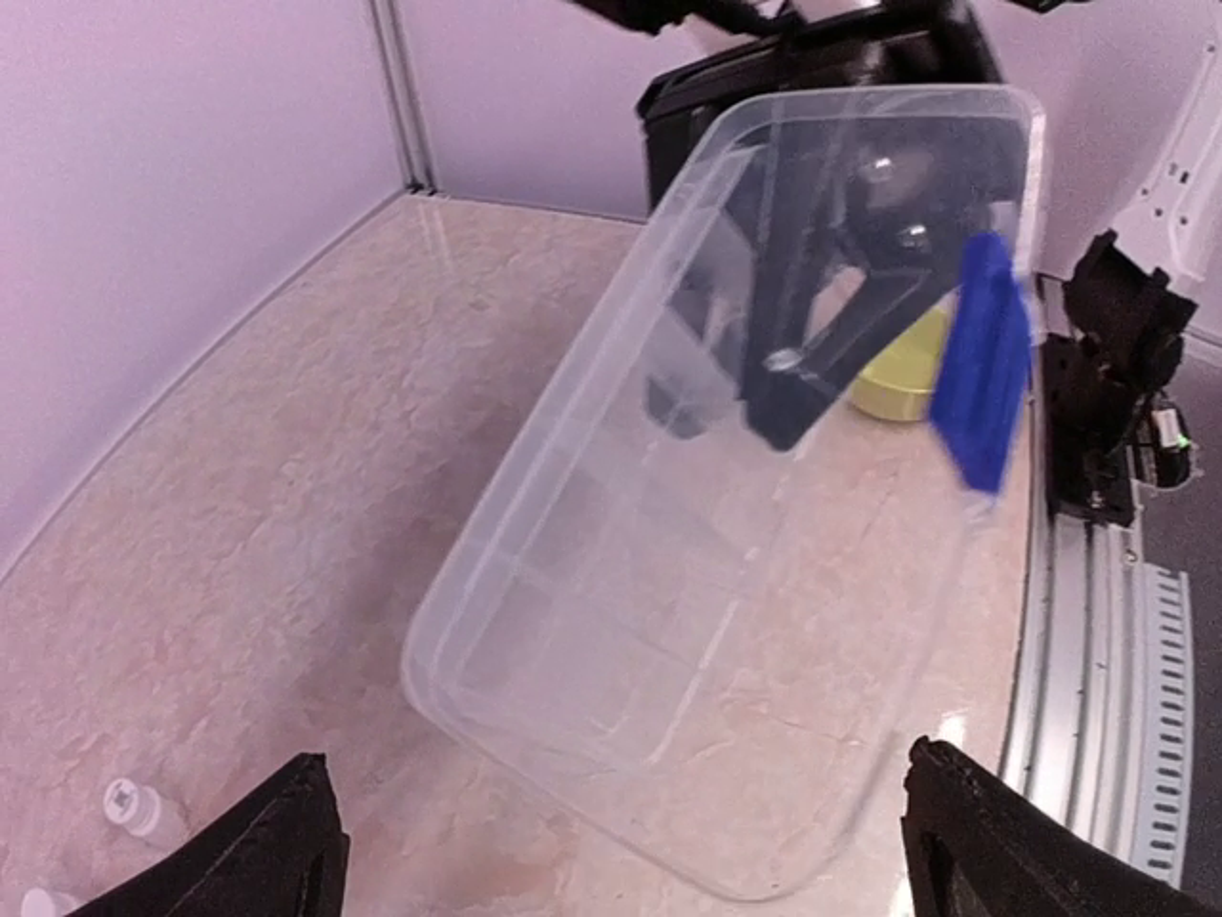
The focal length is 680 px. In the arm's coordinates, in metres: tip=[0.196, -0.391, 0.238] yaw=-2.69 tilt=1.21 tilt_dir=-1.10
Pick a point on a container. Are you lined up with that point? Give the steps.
Container: at (718, 686)
Spot straight below the gripper: (653, 911)
Offset right in the picture: about 0.038 m
Offset up in the picture: about 0.116 m
Picture right, in the arm's axes = (cos(yaw), sin(yaw)) = (cos(-2.69), sin(-2.69)) = (-0.900, -0.436)
Picture up, in the arm's axes = (-sin(yaw), cos(yaw)) = (0.436, -0.900)
Move = offset right * picture right + offset up * picture up = 0.038 * (-0.900, -0.436) + 0.116 * (0.436, -0.900) = (0.016, -0.121) m
New position = tip + move = (0.196, -0.391) + (0.016, -0.121) = (0.212, -0.512) m
Length of the move = sqrt(0.016^2 + (-0.121)^2) = 0.122 m
Lined up (within 0.02 m)? 0.122 >= 0.02, so no
